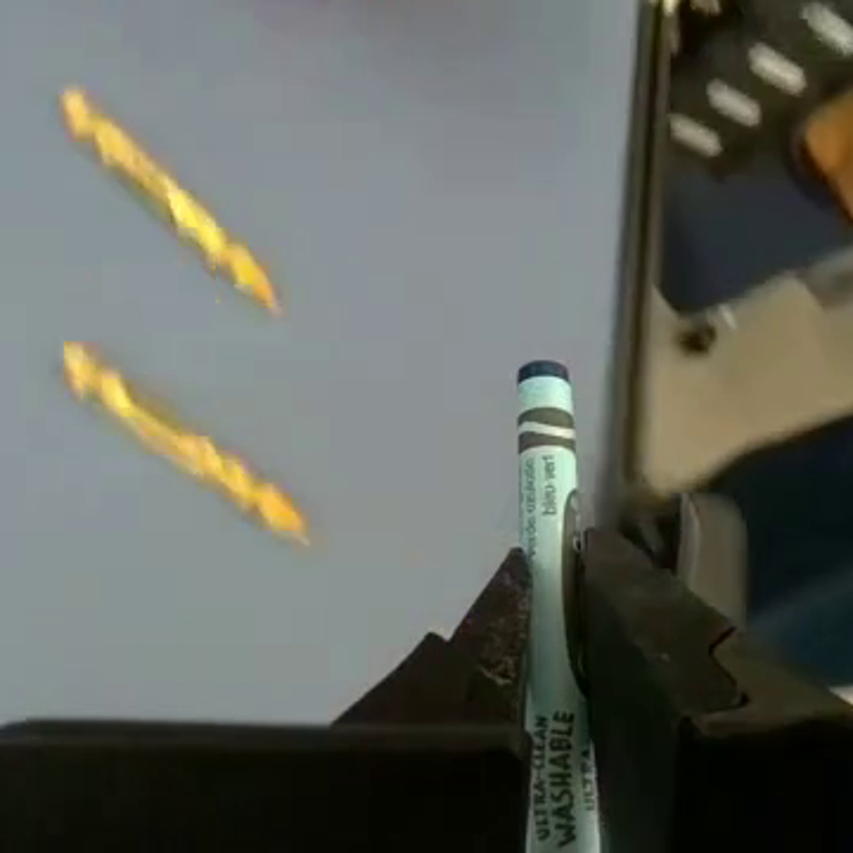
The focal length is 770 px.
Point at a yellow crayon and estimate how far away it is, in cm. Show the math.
Position in the image: (98, 131)
Edges: (61, 97), (279, 305)
Apparent size = sqrt((279 - 61)**2 + (305 - 97)**2) = 301 px
Physical size ~ 10.0 cm
Distance = focal length * physical size / apparent size = 770 * 10.0 / 301 = 25.6 cm
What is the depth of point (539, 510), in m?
0.102
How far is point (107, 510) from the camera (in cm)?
23.8
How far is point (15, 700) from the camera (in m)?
0.216
